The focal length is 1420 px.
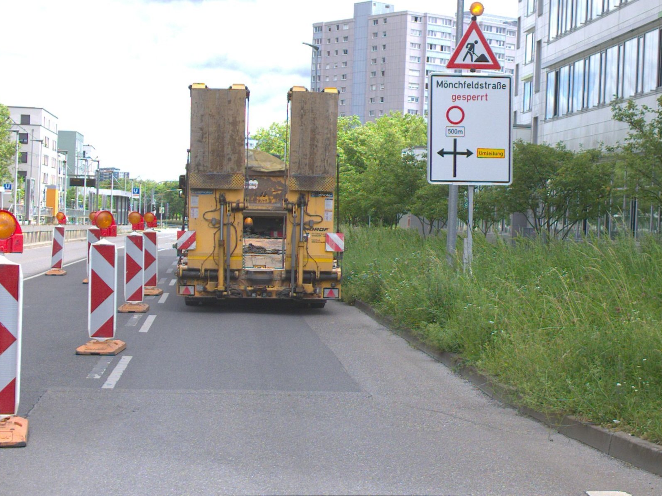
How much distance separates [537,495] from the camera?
7981 millimetres

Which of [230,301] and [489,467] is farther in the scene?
[230,301]

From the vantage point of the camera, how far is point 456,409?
11.4 m

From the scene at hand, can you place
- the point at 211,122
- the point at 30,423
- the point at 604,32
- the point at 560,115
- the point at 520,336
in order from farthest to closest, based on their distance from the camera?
the point at 560,115, the point at 604,32, the point at 211,122, the point at 520,336, the point at 30,423

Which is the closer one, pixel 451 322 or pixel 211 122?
pixel 451 322

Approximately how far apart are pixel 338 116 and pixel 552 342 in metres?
9.80

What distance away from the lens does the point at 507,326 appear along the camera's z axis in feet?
45.4

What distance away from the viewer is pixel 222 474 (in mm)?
8425

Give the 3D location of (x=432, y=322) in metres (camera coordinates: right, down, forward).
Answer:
(1.23, 0.89, 17.13)

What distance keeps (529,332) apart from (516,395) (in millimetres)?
1777

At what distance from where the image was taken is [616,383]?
10163 mm

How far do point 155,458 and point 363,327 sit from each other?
10694 mm

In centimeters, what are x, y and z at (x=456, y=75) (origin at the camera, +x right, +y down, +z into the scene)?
(182, -249, 2054)

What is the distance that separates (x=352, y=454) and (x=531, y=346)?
11.6 ft

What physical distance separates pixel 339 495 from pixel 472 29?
15936 mm

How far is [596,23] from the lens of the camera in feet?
175

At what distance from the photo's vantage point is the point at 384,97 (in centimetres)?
2050

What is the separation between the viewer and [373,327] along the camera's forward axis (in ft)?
65.0

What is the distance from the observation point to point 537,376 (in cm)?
1148

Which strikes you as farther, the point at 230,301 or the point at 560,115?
the point at 560,115

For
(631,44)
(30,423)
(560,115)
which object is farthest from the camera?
(560,115)

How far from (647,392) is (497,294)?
234 inches

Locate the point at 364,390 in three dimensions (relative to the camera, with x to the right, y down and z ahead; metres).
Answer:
(0.30, 1.27, 12.73)
